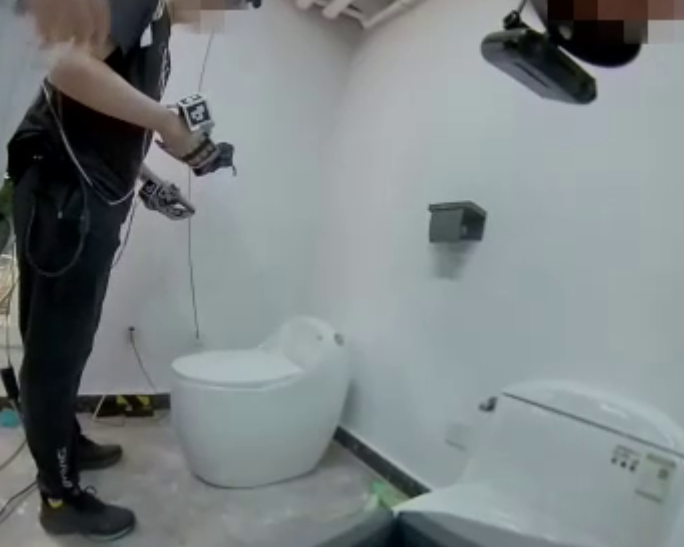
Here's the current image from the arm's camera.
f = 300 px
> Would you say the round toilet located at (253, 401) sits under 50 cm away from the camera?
Nope.
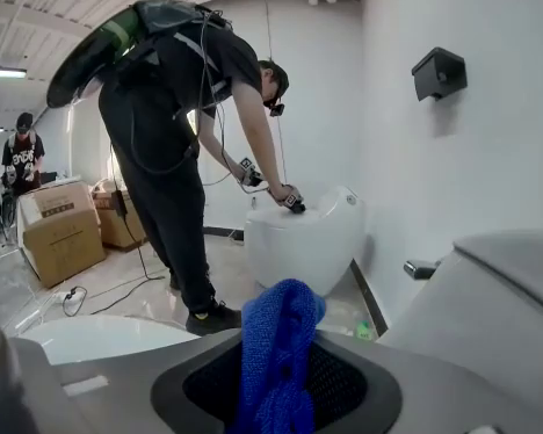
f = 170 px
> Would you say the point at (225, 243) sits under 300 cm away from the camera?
Yep.
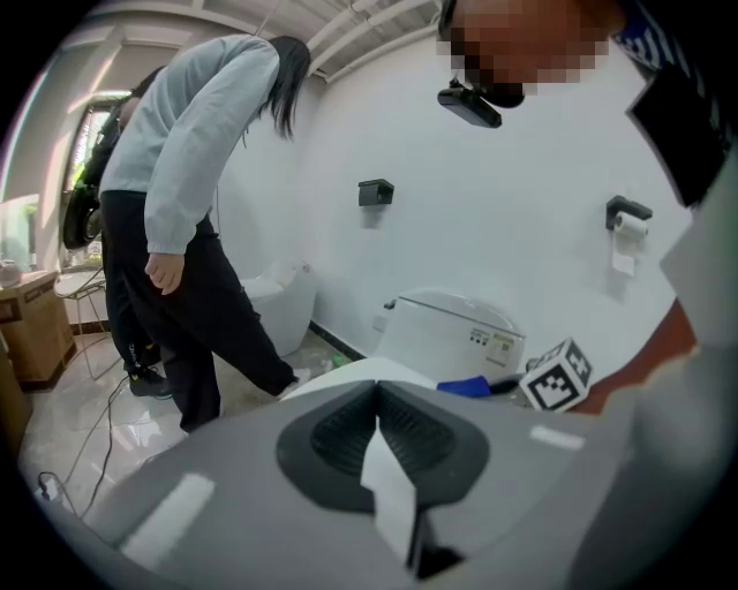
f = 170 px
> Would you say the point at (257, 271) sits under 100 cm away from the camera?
Nope.
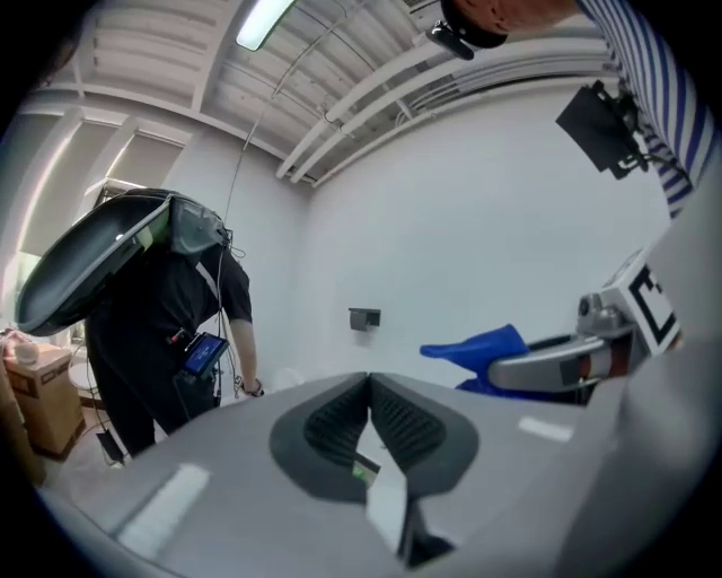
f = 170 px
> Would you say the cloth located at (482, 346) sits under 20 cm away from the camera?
Yep.
